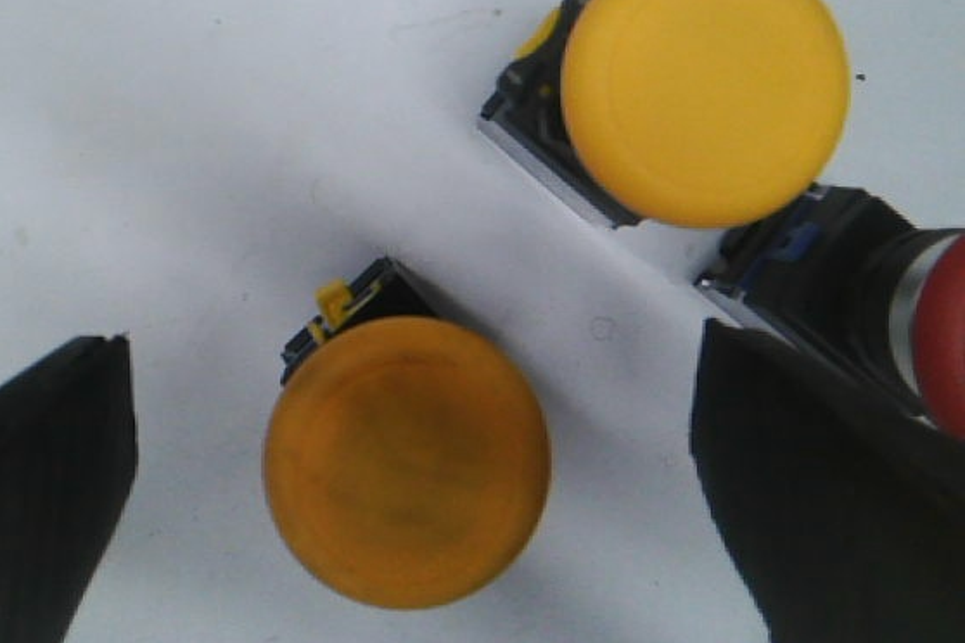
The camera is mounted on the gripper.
In a straight line, how far is the yellow button at (x=706, y=75) from the fingertips? Use inches. Digits only.
=> 2.5
